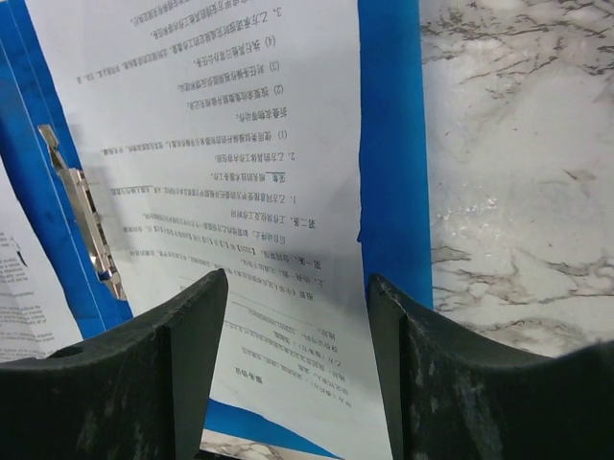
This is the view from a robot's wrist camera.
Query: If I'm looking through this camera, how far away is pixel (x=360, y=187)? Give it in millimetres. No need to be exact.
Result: 209 mm
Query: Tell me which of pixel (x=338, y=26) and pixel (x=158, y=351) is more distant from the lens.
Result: pixel (x=338, y=26)
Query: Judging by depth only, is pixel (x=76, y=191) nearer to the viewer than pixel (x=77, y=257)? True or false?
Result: true
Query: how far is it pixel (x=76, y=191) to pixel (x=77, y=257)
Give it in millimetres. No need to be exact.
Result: 75 mm
